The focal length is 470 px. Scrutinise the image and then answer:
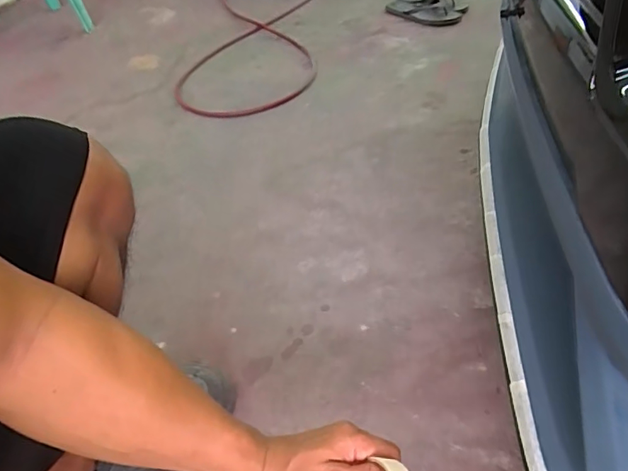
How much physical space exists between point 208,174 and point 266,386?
20.66 inches

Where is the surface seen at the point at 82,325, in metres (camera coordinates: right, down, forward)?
(-0.161, 0.064, 0.344)

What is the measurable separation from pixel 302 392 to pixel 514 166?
1.450 ft

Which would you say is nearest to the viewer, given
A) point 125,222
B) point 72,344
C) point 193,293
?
point 72,344

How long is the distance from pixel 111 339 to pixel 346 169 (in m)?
0.71

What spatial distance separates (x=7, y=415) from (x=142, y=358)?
8.8 cm

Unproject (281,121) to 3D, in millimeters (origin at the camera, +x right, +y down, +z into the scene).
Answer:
(-75, -274, 1158)

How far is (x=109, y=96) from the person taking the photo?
1.48 metres

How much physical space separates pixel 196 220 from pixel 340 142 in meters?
0.36

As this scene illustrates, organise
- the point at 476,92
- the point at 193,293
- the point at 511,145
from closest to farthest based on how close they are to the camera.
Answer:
1. the point at 511,145
2. the point at 193,293
3. the point at 476,92

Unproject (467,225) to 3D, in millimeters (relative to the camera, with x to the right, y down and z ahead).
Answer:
(276, -17, 827)

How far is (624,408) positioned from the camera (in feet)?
0.84

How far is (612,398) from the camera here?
26.0 centimetres

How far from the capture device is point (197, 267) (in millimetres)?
834

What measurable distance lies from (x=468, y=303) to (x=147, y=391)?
0.50m

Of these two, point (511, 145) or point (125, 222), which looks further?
point (511, 145)

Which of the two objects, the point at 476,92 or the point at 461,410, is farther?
the point at 476,92

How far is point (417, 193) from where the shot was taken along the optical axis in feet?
2.96

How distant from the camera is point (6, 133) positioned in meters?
0.39

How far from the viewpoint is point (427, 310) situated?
27.91 inches

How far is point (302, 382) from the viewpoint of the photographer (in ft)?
2.13

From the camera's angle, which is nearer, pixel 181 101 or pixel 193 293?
pixel 193 293

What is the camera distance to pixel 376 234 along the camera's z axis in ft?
2.73
